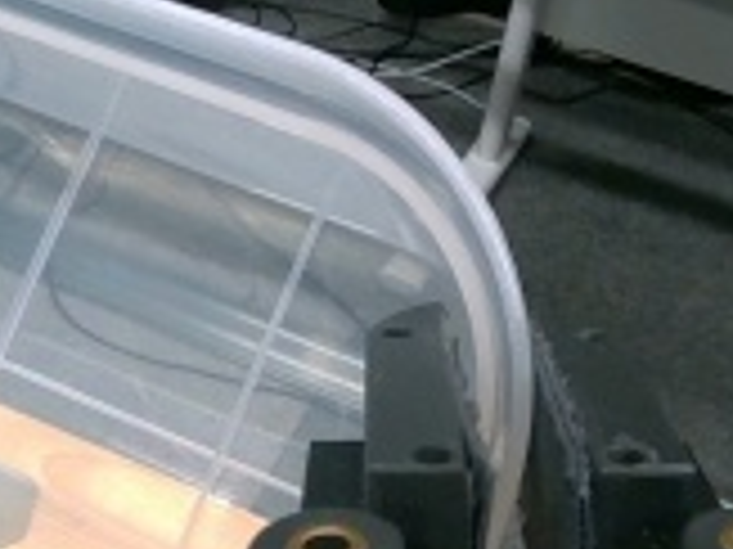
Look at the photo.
> how far is it point (x=631, y=47) to point (x=591, y=510)
(in meters)
1.47 meters
> Which one is closer up, point (x=424, y=15) or point (x=609, y=542)?
point (x=609, y=542)
> How far is point (x=631, y=47) from me, looking through this camera, in meters?
1.46 meters
